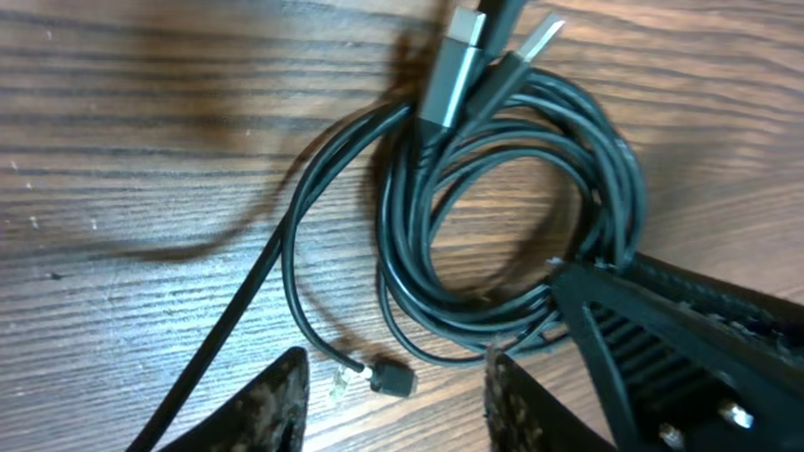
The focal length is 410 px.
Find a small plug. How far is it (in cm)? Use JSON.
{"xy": [392, 381], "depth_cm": 17.4}
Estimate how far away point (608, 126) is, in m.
0.141
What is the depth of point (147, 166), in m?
0.111
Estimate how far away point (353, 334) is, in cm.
16.3
